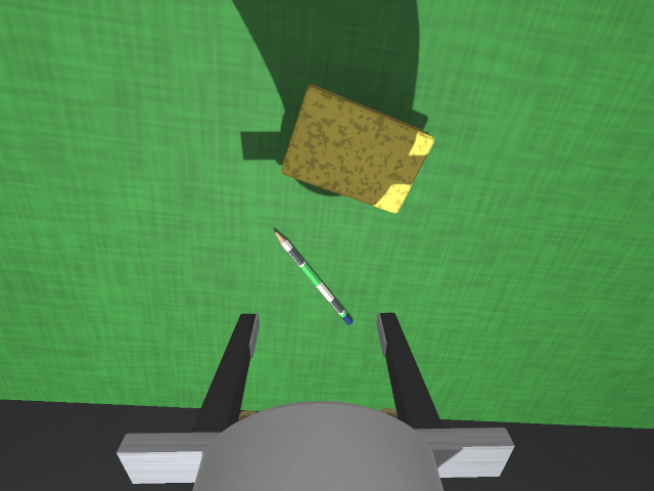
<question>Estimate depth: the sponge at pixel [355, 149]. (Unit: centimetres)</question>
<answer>approximately 22.8 cm</answer>
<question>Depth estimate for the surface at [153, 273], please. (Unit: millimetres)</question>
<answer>approximately 315 mm</answer>
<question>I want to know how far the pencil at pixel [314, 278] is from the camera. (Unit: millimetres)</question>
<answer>approximately 317 mm</answer>
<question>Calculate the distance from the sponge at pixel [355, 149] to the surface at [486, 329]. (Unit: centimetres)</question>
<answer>approximately 25.6 cm</answer>
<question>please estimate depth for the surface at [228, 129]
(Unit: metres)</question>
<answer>approximately 0.257 m</answer>
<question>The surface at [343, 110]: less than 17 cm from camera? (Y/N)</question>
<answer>N</answer>
